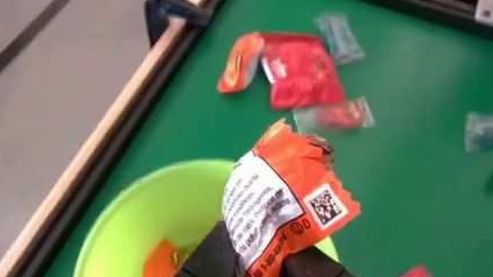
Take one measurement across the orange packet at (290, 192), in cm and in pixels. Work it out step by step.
Real span ≈ 3.1 cm
Edge pixels: (233, 246), (329, 156)
Span in pixels = sqrt((329 - 233)^2 + (246 - 156)^2) = 132 px
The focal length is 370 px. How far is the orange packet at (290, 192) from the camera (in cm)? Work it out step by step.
Distance from the camera = focal length * real span / span in pixels = 370 * 3.1 / 132 = 8.7 cm
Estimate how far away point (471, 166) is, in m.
0.358
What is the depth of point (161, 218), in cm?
25.8
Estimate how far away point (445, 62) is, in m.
0.414
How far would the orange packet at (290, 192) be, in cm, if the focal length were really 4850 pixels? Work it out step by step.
Distance from the camera = focal length * real span / span in pixels = 4850 * 3.1 / 132 = 113.9 cm
